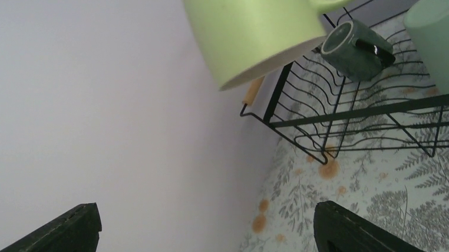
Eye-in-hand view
**Do your fingertips sit left of the yellow mug at (257, 25)?**
yes

**With a reach of 66 cm from the fingertips, would the gripper be able to touch the light green cup at (427, 16) without moving the arm?**
yes

**hey, quick one: if someone slid the yellow mug at (257, 25) over to the light green cup at (427, 16), would it be getting closer to the camera or farther from it?**
farther

